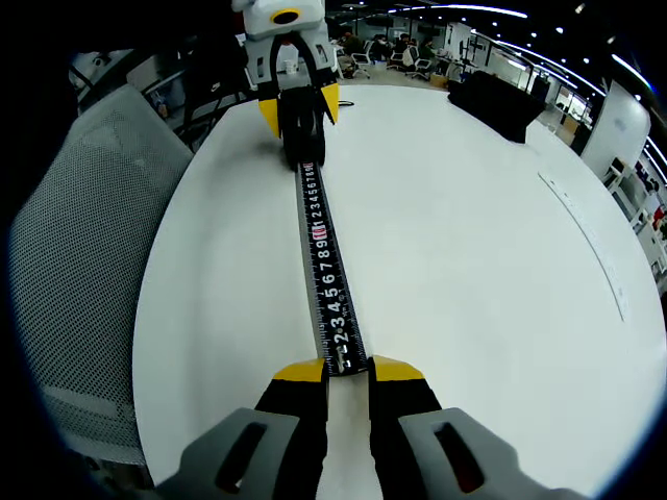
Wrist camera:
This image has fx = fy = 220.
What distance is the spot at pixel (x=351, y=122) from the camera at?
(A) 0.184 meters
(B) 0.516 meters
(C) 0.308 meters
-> C
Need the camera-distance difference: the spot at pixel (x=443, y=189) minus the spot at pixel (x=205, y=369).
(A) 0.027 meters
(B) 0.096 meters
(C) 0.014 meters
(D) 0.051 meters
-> B
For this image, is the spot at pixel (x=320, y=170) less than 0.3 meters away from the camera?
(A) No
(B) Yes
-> B
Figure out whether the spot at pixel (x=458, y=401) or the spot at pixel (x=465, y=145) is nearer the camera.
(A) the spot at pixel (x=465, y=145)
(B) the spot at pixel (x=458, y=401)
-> B
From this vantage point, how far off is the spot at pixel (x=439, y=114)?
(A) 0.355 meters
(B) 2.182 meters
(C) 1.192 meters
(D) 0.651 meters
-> A
